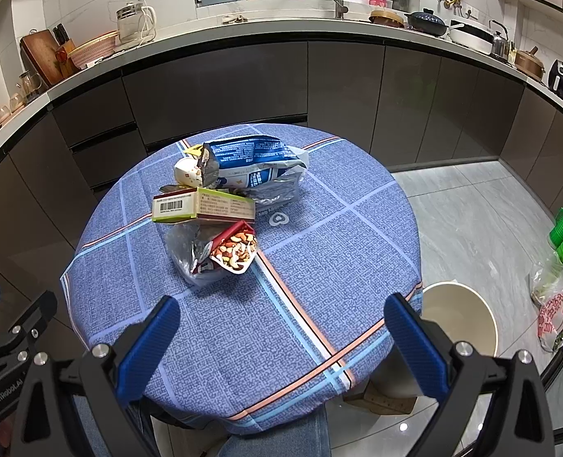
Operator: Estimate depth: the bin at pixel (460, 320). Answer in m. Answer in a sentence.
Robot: From the lens, the bin at pixel (460, 320) is about 0.387 m away.
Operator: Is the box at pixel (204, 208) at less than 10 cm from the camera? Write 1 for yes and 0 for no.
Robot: 0
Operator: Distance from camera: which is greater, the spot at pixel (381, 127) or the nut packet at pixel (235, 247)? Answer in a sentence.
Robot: When the spot at pixel (381, 127) and the nut packet at pixel (235, 247) are compared by camera distance, the farther is the spot at pixel (381, 127).
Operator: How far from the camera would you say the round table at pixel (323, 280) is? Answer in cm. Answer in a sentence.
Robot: The estimated depth of the round table at pixel (323, 280) from the camera is 29.1 cm.
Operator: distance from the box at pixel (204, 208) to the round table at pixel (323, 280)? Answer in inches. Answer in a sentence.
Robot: As the crow flies, the box at pixel (204, 208) to the round table at pixel (323, 280) is 6.2 in.
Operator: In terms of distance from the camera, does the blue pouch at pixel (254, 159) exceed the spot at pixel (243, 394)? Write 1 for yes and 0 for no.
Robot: 1
